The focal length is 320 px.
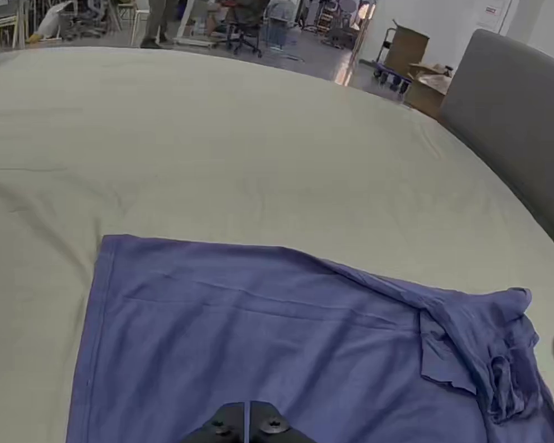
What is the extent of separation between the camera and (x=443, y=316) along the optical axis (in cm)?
33.7

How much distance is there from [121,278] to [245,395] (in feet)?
0.518

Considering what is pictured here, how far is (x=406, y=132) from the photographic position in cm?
95.8

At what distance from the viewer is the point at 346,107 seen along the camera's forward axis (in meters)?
0.964

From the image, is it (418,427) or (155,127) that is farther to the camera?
(155,127)

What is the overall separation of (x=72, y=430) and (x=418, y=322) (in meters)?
0.359

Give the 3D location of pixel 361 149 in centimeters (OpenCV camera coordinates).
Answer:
(19.2, -16.4, 69.7)

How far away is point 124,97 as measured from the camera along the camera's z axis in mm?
609

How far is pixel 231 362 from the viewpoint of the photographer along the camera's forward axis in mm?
242

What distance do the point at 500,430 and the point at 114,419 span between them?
38.2 cm

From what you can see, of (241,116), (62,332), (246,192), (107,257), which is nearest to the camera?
(62,332)

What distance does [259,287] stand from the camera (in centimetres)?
31.4

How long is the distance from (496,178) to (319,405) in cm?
110.1

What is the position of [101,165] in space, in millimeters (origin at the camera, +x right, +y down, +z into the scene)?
(-245, -87, 401)

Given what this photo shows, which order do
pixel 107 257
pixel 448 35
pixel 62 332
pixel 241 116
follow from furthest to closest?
pixel 448 35 > pixel 241 116 > pixel 107 257 > pixel 62 332

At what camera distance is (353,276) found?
358 mm

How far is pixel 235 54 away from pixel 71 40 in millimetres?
2261

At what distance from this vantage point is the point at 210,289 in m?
0.294

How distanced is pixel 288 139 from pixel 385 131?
1.347 ft

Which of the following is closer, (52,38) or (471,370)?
(471,370)

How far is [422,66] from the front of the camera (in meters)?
4.219

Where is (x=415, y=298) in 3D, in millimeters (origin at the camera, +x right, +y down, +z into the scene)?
(168, 87, 353)

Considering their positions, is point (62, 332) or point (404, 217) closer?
point (62, 332)
